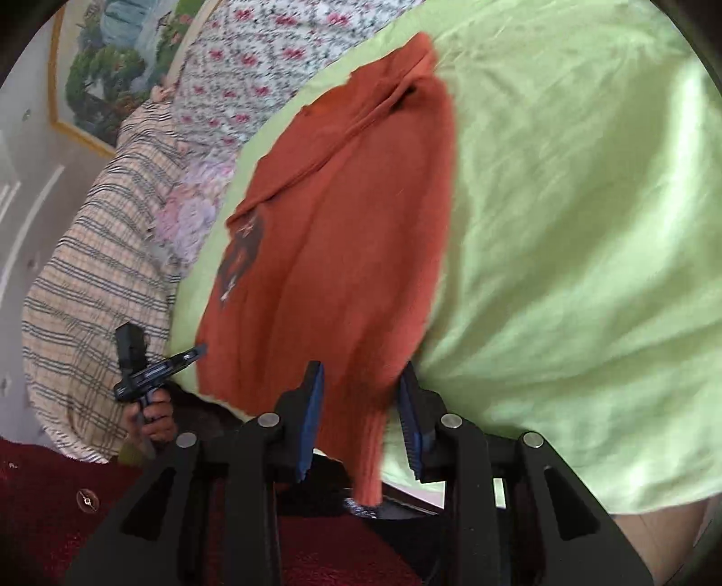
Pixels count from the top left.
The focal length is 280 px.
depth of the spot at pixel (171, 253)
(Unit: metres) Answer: The depth is 0.756 metres.
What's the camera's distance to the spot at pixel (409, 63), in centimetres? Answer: Around 27.6 centimetres.
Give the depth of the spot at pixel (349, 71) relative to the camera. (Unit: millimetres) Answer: The depth is 431 millimetres.
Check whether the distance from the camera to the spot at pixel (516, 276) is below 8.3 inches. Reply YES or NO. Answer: YES
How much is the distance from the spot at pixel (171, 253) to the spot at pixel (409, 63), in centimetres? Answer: 85.6 centimetres or so.
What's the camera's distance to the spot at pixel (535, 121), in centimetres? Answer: Roughly 11.3 centimetres from the viewpoint.
